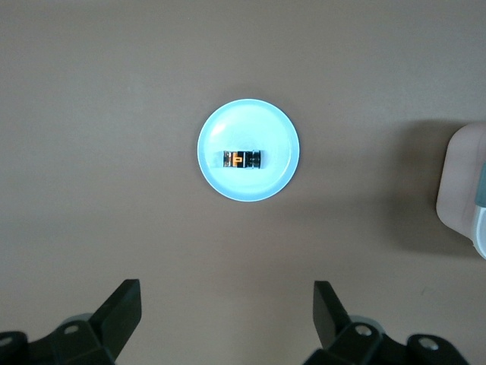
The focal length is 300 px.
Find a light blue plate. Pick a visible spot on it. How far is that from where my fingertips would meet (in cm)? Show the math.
Where the fingertips would meet: at (226, 297), depth ≈ 16.4 cm
Light blue plate: at (245, 125), depth ≈ 54.4 cm
Forward = object depth - fingertip depth = 54.4 - 16.4 = 38.0 cm
Right of the fingertips ≈ 1.1 cm
Down from the fingertips ≈ -17.4 cm
Straight-line distance = √(forward² + right² + down²) = √(38.0² + 1.1² + (-17.4)²) = 41.8 cm
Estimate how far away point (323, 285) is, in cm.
14.1
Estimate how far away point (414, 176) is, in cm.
55.6
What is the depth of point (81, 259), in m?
0.594
